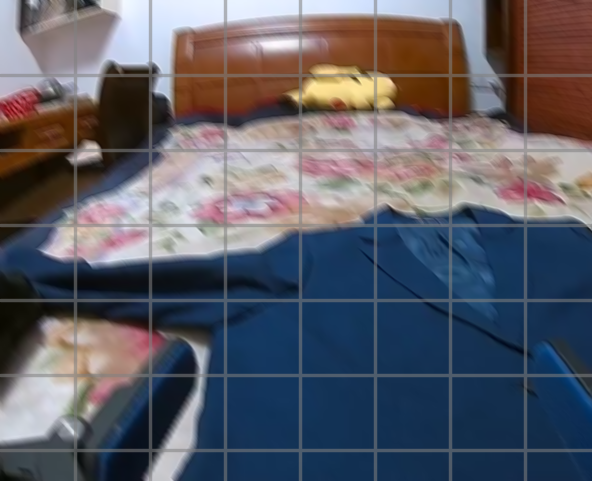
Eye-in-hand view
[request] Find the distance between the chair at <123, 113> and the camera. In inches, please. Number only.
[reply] 50.7
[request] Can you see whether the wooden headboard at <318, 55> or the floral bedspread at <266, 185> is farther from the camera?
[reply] wooden headboard
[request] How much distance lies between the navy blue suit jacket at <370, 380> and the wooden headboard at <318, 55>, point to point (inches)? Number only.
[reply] 71.3
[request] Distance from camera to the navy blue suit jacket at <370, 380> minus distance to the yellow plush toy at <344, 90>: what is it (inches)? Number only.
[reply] -53.0
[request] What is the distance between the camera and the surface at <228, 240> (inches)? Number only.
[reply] 22.9
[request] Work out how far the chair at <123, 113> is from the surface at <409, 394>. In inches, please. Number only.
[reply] 53.6
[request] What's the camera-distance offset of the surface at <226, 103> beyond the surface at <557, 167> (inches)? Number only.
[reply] 41.9
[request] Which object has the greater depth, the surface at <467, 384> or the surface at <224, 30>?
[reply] surface at <224, 30>
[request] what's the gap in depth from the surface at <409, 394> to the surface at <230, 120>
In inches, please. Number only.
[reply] 54.2
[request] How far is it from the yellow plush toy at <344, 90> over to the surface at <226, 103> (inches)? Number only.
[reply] 22.8
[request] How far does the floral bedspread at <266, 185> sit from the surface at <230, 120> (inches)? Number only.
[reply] 35.0
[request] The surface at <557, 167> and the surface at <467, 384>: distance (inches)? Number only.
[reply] 29.2
